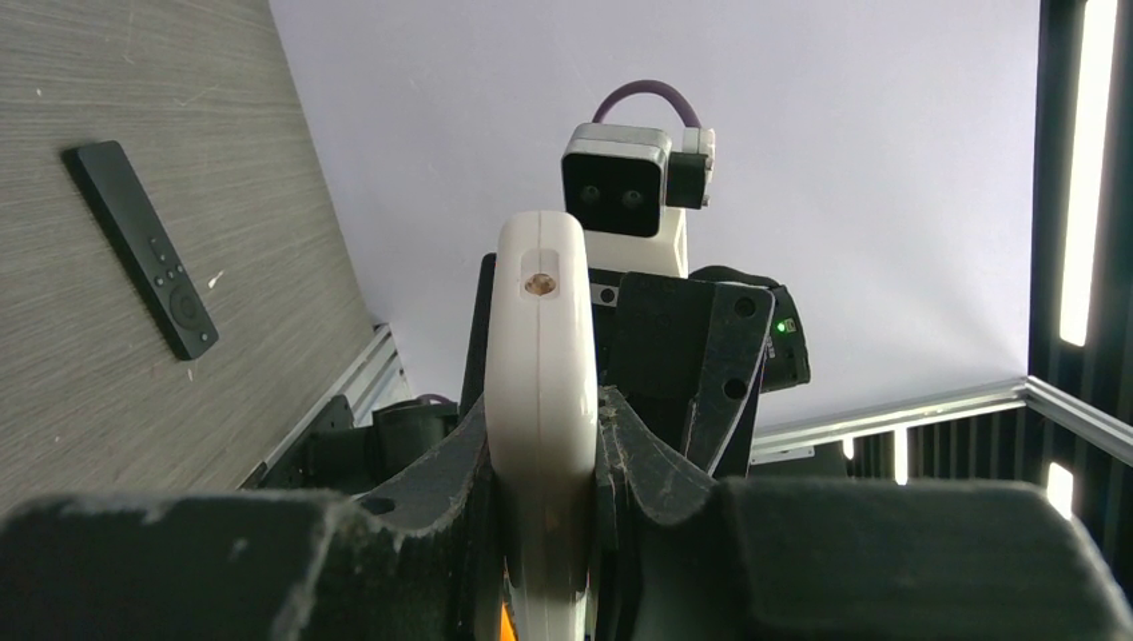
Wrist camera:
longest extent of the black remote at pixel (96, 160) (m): 0.150
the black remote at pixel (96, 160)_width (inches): 1.3
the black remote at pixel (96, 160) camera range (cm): 35.8
